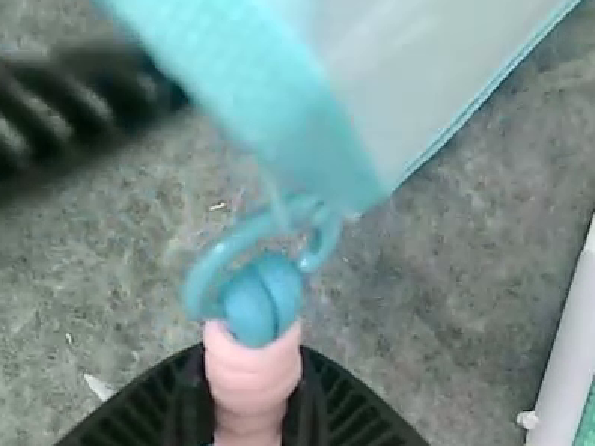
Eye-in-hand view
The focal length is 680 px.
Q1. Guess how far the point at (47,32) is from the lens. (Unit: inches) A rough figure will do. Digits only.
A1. 7

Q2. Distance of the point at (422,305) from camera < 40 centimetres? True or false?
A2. True

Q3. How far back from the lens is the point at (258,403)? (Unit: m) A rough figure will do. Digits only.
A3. 0.12

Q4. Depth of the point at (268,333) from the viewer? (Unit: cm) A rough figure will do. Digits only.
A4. 11

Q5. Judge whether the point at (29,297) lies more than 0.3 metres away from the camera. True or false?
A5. False

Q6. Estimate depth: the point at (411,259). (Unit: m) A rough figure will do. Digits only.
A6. 0.18

